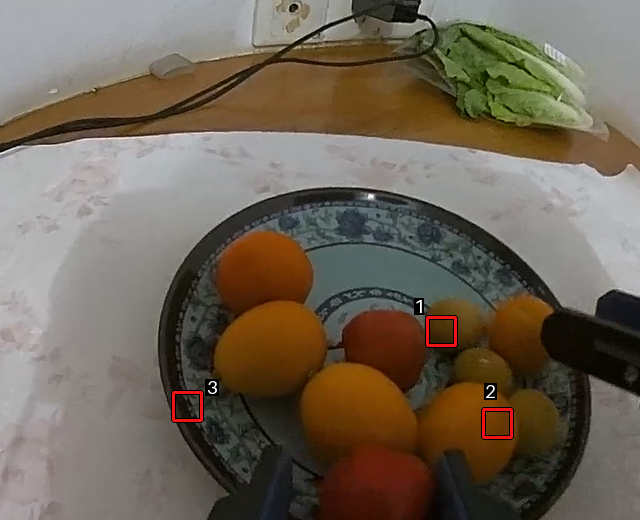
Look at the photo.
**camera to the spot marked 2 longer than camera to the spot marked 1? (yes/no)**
No

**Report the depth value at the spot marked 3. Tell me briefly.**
It's roughly 133 mm from the lens.

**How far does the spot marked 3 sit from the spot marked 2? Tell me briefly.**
I'd say 99 mm.

